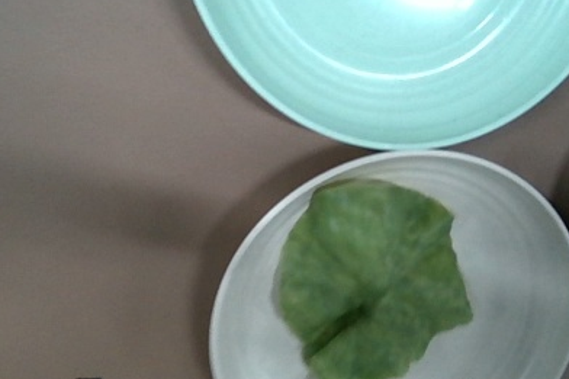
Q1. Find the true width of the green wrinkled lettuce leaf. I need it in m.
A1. 0.094

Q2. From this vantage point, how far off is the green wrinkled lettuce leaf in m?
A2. 0.269

